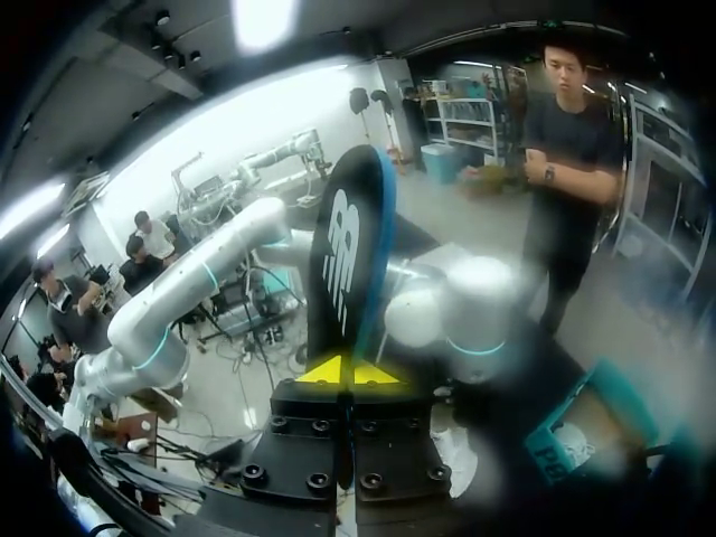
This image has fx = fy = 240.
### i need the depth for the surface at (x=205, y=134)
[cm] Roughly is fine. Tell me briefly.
About 313 cm.

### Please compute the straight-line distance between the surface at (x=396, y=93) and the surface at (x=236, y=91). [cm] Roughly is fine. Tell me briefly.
Roughly 317 cm in a straight line.

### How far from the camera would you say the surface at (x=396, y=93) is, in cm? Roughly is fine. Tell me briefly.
Estimated at 385 cm.

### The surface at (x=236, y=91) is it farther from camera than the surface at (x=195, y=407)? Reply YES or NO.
YES

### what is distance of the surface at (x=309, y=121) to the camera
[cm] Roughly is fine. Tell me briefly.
371 cm.

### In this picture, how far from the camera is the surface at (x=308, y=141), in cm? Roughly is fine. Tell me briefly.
Roughly 140 cm from the viewpoint.

